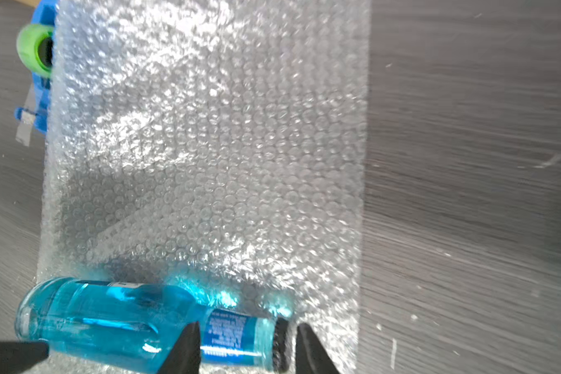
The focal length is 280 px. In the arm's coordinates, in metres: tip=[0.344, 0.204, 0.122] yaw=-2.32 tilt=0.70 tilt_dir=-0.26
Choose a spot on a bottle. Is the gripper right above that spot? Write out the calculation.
Bottle: pixel (110, 318)
Spot straight below the gripper: (313, 277)
Error right in the image ≈ -0.135 m
Error up in the image ≈ -0.028 m
Image right, in the arm's axes = (cos(yaw), sin(yaw)) = (cos(-2.32), sin(-2.32)) = (-0.681, -0.732)
Image up, in the arm's axes = (-sin(yaw), cos(yaw)) = (0.732, -0.681)
Move = error right × image right + error up × image up = -0.135 × (-0.681, -0.732) + (-0.028) × (0.732, -0.681) = (0.071, 0.118) m
Goal = tip + move = (0.344, 0.204) + (0.071, 0.118) = (0.415, 0.322) m
Length of the move = √(0.071² + 0.118²) = 0.138 m
Lined up (within 0.02 m)? 0.138 ≥ 0.02, so no
